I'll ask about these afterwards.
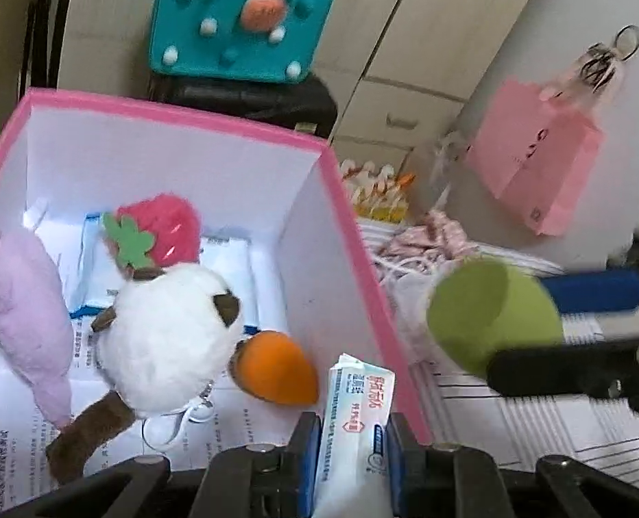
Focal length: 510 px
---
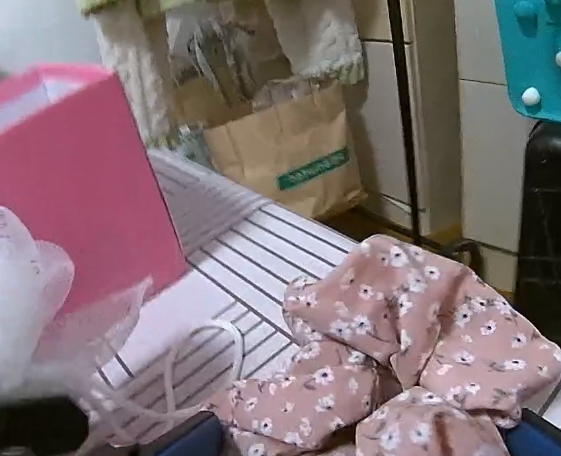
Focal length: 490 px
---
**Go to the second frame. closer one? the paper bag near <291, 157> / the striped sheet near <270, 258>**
The striped sheet

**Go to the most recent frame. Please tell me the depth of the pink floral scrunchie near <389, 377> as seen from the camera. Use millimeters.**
123 millimetres

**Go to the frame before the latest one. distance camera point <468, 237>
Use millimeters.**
1316 millimetres

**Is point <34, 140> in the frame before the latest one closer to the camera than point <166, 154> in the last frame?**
Yes

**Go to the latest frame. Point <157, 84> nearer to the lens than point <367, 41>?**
Yes

